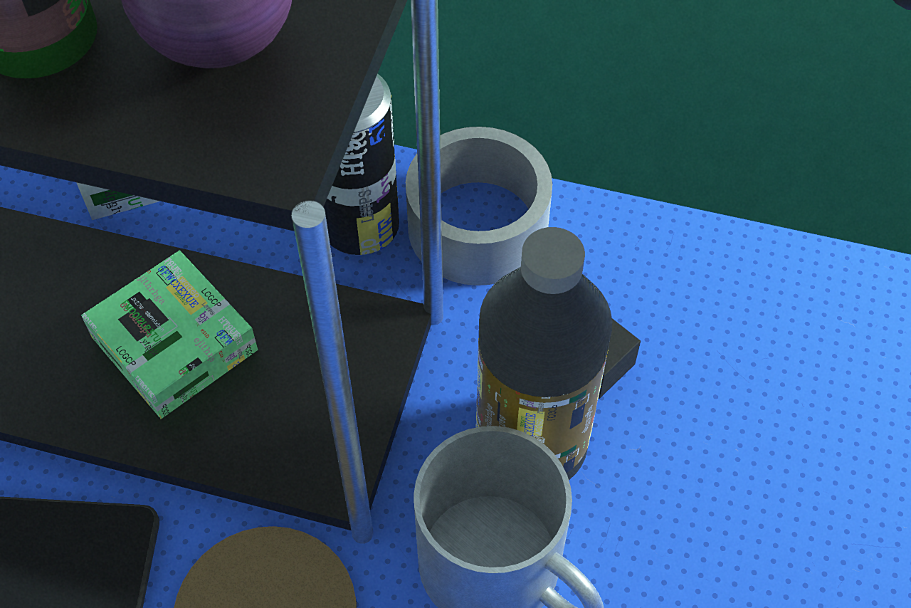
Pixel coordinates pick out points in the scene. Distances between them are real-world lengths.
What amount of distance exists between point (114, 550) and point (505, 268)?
29.7cm

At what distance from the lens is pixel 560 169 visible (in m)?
1.40

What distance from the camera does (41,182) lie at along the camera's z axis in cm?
86.8

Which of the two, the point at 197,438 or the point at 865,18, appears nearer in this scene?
the point at 197,438

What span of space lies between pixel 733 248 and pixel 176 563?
0.41 meters

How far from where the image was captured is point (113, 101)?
1.616ft

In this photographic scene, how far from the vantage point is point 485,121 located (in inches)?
53.78

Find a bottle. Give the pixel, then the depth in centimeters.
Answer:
[544,347], 61.6 centimeters

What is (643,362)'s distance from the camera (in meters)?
0.79

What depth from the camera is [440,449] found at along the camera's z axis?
65.9 centimetres

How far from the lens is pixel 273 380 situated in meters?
0.77

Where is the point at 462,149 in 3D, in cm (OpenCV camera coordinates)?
(0.5, -10.4, 83.4)

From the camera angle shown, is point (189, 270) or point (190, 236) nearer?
point (189, 270)

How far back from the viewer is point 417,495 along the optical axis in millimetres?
645

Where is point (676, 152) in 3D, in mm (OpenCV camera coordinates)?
(235, -161, 1325)

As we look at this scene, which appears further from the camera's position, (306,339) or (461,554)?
(306,339)

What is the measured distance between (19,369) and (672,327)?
1.355ft

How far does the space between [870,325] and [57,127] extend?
537mm
